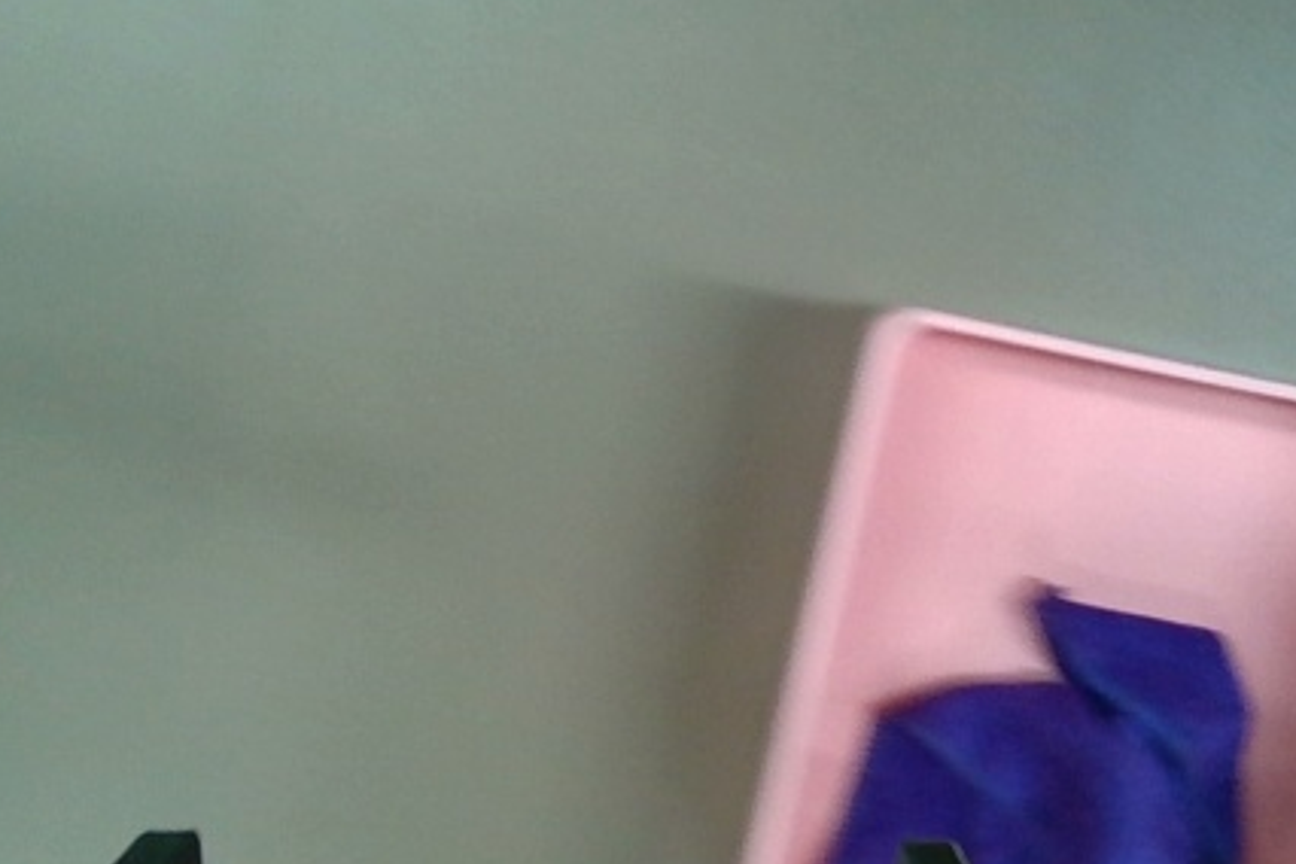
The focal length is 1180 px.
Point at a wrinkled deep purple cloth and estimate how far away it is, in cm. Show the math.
Position in the image: (1090, 789)
Opposite edges: (877, 729), (1239, 835)
Size in the image = √((1239 - 877)² + (835 - 729)²) = 377 px
True size ≈ 15.2 cm
Distance = focal length · true size / size in the image = 1180 · 15.2 / 377 = 47.6 cm
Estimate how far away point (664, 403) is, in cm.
47.9
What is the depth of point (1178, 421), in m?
0.463
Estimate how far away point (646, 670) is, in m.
0.505
